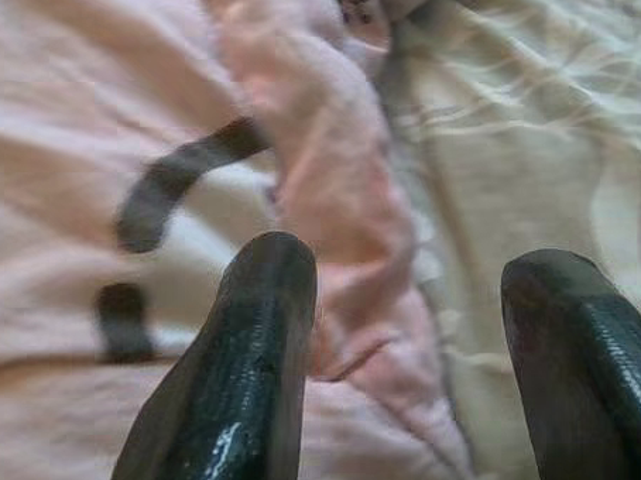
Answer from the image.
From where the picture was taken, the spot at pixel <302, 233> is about 16.4 cm away.
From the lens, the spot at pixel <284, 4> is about 18.1 cm away.
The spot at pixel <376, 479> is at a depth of 14.7 cm.
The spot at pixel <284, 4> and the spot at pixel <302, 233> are 7.4 cm apart.
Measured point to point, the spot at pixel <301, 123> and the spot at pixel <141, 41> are 4.8 cm apart.
